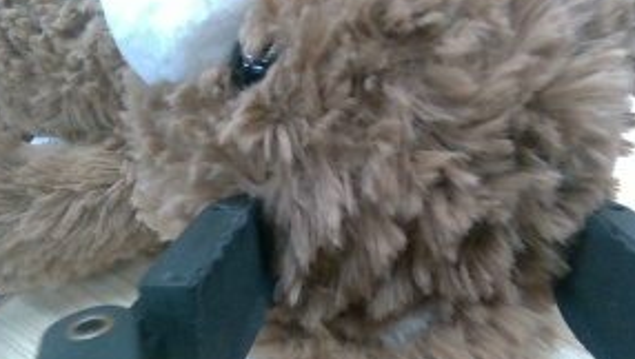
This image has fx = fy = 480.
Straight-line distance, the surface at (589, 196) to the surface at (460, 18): 4cm.
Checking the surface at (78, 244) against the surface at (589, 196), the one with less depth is the surface at (589, 196).
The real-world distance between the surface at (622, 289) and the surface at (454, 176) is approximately 3cm.
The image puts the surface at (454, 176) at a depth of 7cm.
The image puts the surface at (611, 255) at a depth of 7cm.
